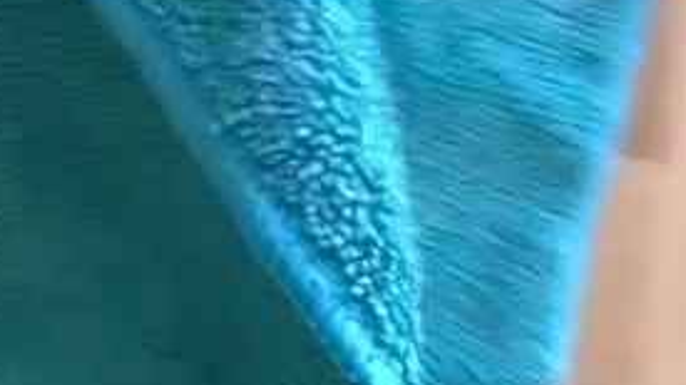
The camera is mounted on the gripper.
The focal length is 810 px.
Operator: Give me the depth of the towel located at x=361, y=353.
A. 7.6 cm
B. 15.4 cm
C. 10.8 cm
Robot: C. 10.8 cm
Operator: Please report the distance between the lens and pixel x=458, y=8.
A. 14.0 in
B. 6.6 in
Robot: B. 6.6 in
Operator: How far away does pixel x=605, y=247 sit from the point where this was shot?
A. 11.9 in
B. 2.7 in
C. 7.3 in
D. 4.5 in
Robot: C. 7.3 in
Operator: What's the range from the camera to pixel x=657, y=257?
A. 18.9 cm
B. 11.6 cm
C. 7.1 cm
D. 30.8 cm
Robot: A. 18.9 cm
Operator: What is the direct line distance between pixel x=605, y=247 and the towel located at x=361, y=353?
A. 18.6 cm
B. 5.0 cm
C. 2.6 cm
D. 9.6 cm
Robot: D. 9.6 cm
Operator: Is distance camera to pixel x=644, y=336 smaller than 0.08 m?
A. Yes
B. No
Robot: B. No
